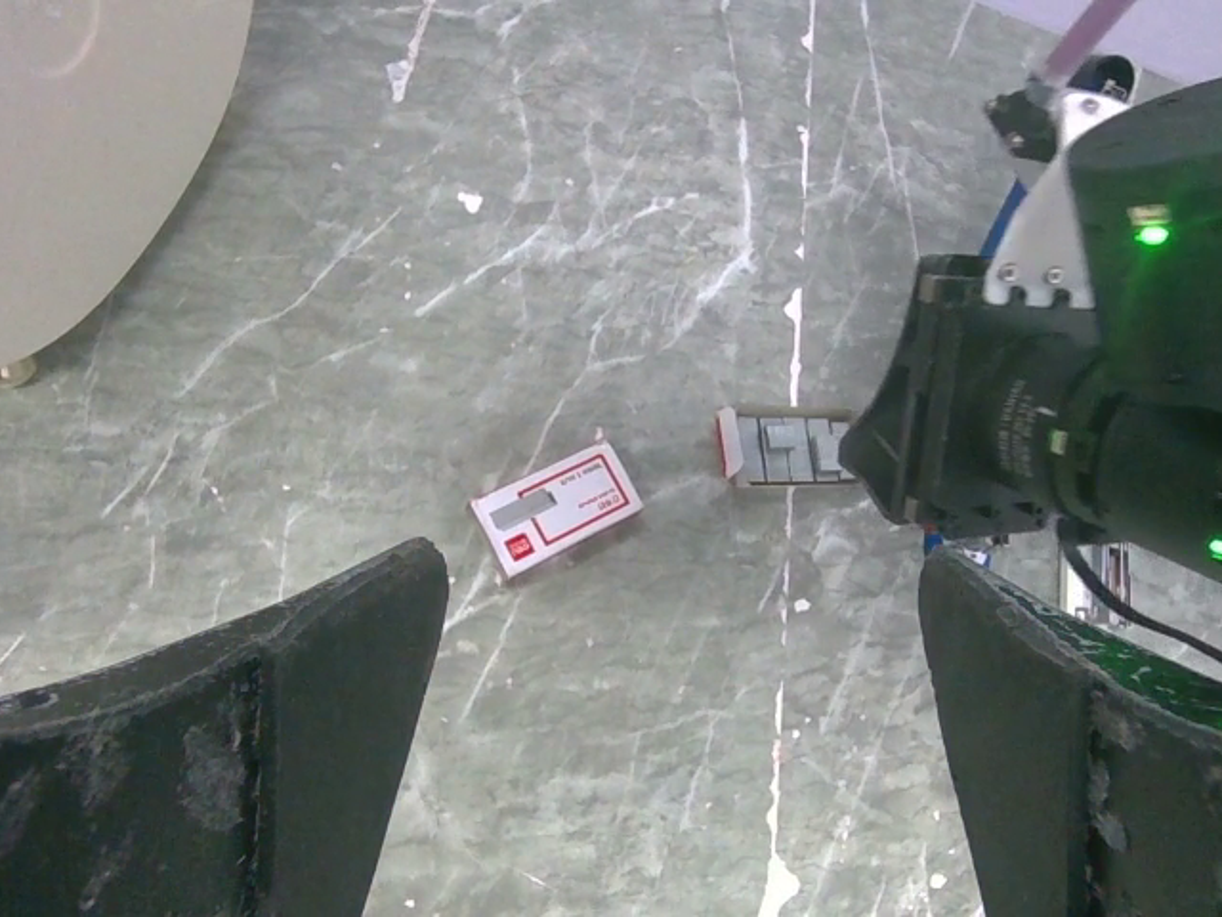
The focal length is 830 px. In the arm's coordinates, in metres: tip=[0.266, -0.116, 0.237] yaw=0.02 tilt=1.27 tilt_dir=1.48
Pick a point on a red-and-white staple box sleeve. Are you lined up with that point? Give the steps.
Red-and-white staple box sleeve: at (556, 509)
Spot straight below the gripper: (515, 684)
Offset right in the image ~ 0.008 m
Offset up in the image ~ 0.074 m
Image right, in the arm's axes = (cos(yaw), sin(yaw)) = (cos(0.02), sin(0.02)) = (1.000, 0.020)
Image up, in the arm's axes = (-sin(yaw), cos(yaw)) = (-0.020, 1.000)
Move = offset right * image right + offset up * image up = 0.008 * (1.000, 0.020) + 0.074 * (-0.020, 1.000) = (0.007, 0.074) m
Target = tip + move = (0.266, -0.116) + (0.007, 0.074) = (0.273, -0.042) m
Length of the move = sqrt(0.007**2 + 0.074**2) = 0.074 m
Lined up (within 0.02 m)? 0.074 >= 0.02, so no
